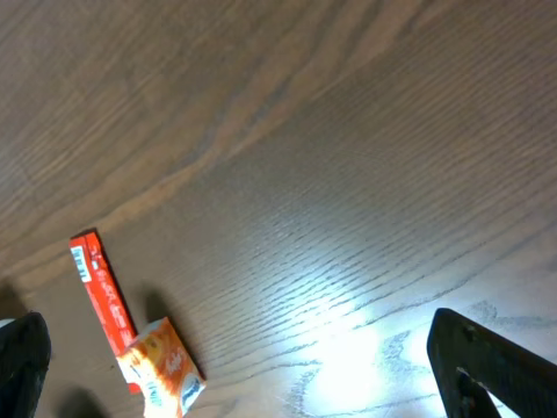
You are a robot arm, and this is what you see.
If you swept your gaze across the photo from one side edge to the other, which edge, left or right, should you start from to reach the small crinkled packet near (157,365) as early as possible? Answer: Left.
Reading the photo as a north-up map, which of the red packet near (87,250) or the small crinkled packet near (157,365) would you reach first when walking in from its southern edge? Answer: The small crinkled packet.
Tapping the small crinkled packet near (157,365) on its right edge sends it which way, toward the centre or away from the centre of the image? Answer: Away from the centre.
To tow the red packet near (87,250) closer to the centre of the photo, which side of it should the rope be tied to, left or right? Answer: Right.
